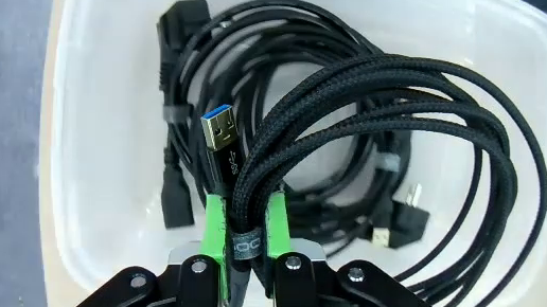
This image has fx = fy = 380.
Tell me the actual length of the plug at pixel (176, 199). (Unit: millimeters) Reply in plain English.
Answer:
Judging from the image, the plug at pixel (176, 199) is about 60 millimetres long.
How wide must the gripper open to fit around the plug at pixel (176, 199), in millimeters? Reply in plain English.
Answer:
Width-wise, the plug at pixel (176, 199) comes in at 19 millimetres.
